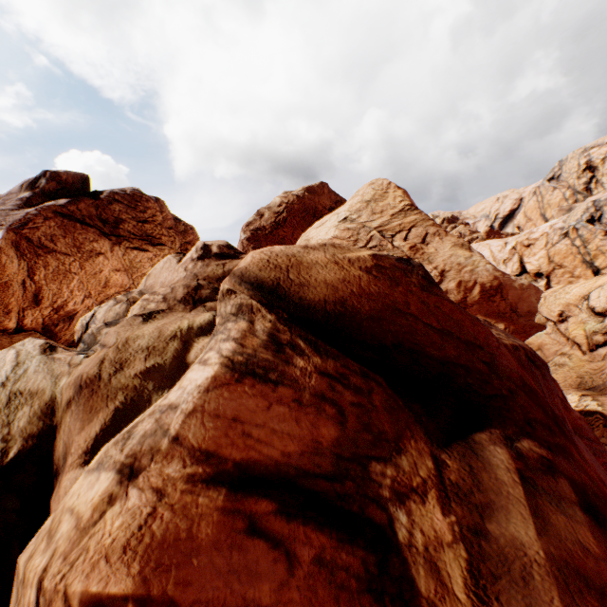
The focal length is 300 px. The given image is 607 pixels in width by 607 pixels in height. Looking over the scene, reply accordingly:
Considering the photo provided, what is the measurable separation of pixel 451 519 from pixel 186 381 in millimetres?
3941

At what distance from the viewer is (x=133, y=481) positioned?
302 cm

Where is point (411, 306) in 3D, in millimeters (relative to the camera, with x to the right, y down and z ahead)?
(2048, 63, 5773)

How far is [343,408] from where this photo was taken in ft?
15.6

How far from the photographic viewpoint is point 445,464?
14.5 feet

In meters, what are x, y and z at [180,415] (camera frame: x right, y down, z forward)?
(-1.49, 1.37, 3.69)

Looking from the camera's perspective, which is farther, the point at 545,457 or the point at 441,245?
the point at 441,245

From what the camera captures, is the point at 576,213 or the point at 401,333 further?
the point at 576,213

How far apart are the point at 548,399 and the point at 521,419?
174 inches

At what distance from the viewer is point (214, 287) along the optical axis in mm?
8531

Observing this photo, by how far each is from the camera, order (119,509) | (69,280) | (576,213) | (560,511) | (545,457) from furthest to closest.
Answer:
(576,213) → (69,280) → (545,457) → (560,511) → (119,509)

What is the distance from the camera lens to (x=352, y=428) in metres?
4.62

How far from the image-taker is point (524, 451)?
15.1ft

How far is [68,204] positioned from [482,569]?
32610 mm

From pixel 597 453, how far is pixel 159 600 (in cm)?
1278

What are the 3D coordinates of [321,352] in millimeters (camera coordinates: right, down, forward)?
(298, 829, 5148)

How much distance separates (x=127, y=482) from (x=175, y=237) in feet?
110

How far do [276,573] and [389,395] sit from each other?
2819 mm

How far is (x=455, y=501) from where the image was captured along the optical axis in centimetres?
405

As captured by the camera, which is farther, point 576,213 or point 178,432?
point 576,213

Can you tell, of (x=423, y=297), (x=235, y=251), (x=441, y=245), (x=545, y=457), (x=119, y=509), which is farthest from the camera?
(x=441, y=245)

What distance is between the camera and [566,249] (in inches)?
1658

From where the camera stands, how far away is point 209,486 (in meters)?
3.23
